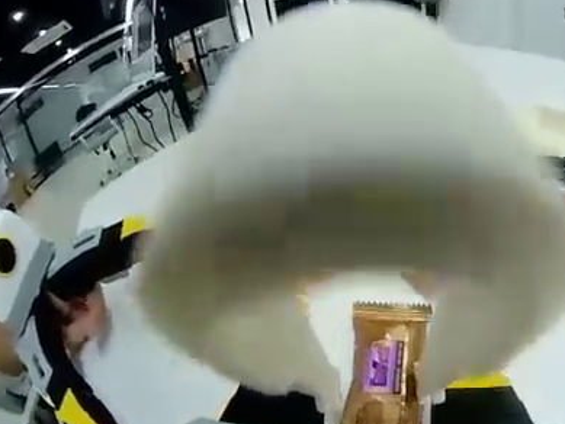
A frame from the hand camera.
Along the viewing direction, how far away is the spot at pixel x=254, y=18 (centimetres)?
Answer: Estimated at 494.0 cm.
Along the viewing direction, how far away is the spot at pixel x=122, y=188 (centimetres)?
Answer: Estimated at 49.4 cm.
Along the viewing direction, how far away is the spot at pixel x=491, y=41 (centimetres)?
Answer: Estimated at 166.6 cm.
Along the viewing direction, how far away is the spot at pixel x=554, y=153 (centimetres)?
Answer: Estimated at 21.6 cm.
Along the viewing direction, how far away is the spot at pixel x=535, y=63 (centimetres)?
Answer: Estimated at 54.2 cm.
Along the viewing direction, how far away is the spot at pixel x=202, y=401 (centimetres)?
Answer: Estimated at 15.7 cm.
